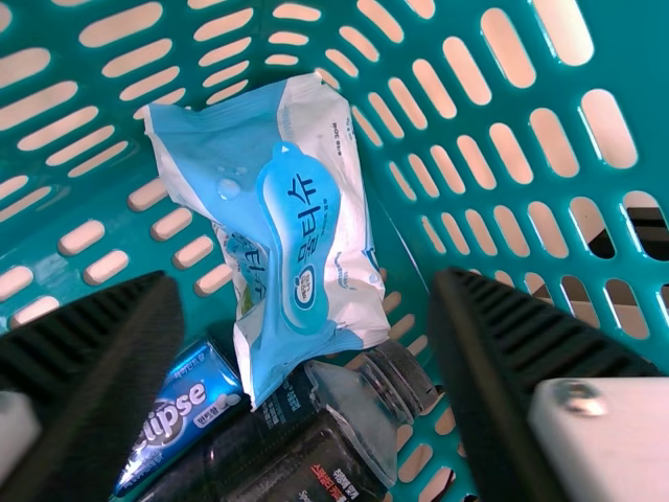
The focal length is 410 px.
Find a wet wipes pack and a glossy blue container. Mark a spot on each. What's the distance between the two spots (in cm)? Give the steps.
Wet wipes pack: pixel (287, 225), depth: about 17.2 cm
Glossy blue container: pixel (182, 413), depth: about 18.9 cm
Offset in the image plane: about 10.1 cm
Depth offset = 18.9 - 17.2 = 1.7 cm
Straight-line distance = sqrt(offset in the image plane^2 + depth offset^2) = sqrt(10.1^2 + 1.7^2) = 10.2 cm
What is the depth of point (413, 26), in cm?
14.3
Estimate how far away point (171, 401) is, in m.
0.188
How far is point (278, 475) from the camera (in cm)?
16.9
